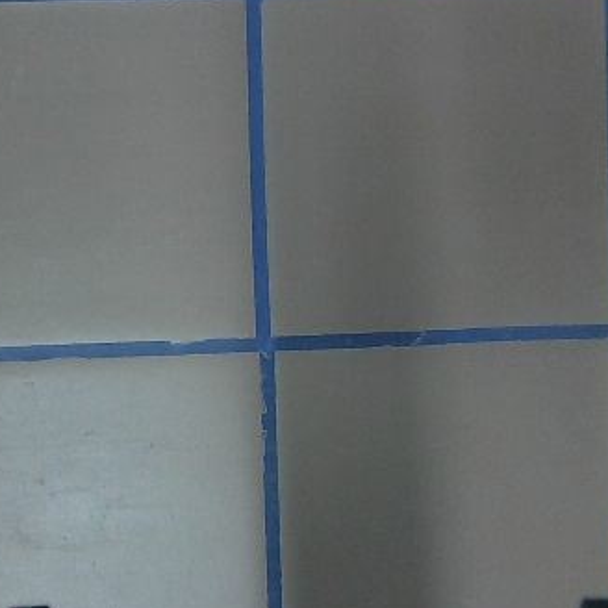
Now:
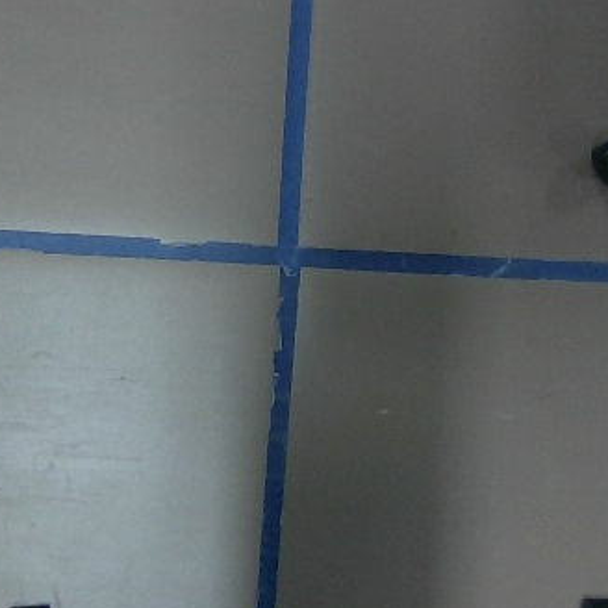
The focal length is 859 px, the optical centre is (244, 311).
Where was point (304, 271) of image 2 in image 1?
[278, 354]
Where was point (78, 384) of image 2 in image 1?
[119, 453]
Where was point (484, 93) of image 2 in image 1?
[392, 216]
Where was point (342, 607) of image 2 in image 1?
[330, 602]
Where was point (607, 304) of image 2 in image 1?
[497, 357]
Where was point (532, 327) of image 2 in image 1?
[446, 378]
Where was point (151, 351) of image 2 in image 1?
[171, 423]
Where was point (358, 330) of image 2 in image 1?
[321, 393]
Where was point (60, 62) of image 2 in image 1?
[88, 221]
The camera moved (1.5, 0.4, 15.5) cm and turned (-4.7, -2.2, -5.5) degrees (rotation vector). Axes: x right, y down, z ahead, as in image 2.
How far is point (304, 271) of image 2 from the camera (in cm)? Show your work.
In image 1: (278, 354)
Lens distortion: small
With the camera's turn undone = (278, 354) rotated by (4.7, 2.2, 5.5) degrees = (310, 288)
Disparity in y = 288 − 271 = 17 px
Pixels from centre = 288 − 311 = -23 px
Depth = (focal length × move down − pixels from centre × move ahead) / disparity = (859 × 0.4 − (-23) × 15.5) / 17 = (343.6 − (-356.5)) / 17 = 700.1 / 17 = 41.2 cm
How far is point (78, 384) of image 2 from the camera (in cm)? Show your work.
In image 1: (119, 453)
Lens distortion: small
With the camera's turn undone = (119, 453) rotated by (4.7, 2.2, 5.5) degrees = (144, 370)
Disparity in x = 144 − 78 = 66 px
Pixels from centre = 144 − 244 = -100 px
Depth = (focal length × move right − pixels from centre × move ahead) / disparity = (859 × 1.5 − (-100) × 15.5) / 66 = (1288.5 − (-1550)) / 66 = 2838.5 / 66 = 43.0 cm
